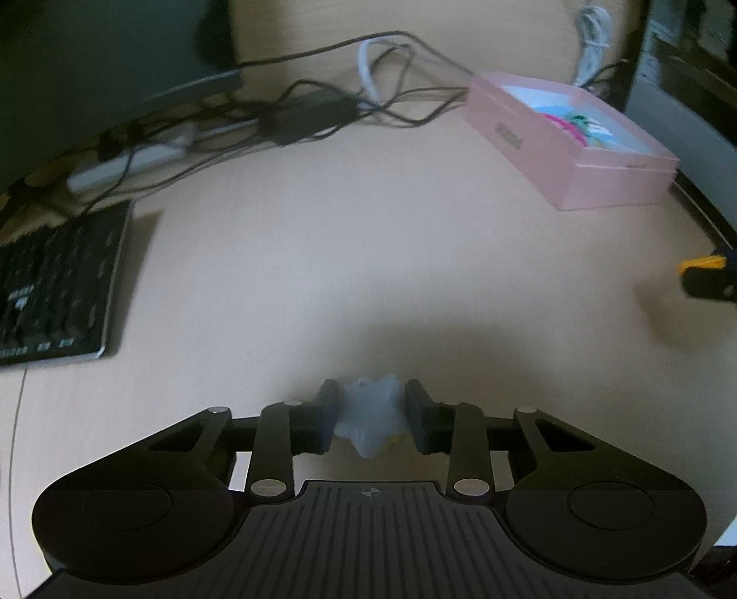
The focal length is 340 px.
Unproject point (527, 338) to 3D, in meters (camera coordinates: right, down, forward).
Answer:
(0.095, 0.021, 0.190)

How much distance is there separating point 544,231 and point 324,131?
9.85 inches

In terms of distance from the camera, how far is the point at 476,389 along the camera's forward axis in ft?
0.57

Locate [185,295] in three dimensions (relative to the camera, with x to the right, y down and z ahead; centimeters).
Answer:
(-12.4, -0.5, 20.8)

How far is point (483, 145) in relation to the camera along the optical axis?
1.087 feet

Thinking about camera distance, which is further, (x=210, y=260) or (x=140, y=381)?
(x=210, y=260)

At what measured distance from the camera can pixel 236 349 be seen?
186mm

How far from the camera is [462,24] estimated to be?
0.32 meters

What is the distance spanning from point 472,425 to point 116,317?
0.779 ft

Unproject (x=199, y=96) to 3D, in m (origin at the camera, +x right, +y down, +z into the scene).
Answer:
(-0.140, -0.170, 0.220)

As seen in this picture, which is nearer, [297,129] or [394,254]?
[394,254]

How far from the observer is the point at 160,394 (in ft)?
0.55

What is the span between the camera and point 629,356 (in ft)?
0.59

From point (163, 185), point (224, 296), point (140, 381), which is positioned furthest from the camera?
point (163, 185)

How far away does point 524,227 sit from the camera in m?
0.25

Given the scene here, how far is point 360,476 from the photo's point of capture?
146mm

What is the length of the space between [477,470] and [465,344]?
0.13 meters

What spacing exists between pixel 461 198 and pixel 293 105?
0.689 feet

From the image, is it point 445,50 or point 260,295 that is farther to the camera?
point 445,50

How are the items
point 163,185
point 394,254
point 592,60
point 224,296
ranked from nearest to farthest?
1. point 224,296
2. point 394,254
3. point 163,185
4. point 592,60

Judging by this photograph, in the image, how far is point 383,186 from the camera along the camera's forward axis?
0.28 m

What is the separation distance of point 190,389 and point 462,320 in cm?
16.2

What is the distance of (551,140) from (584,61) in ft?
1.00
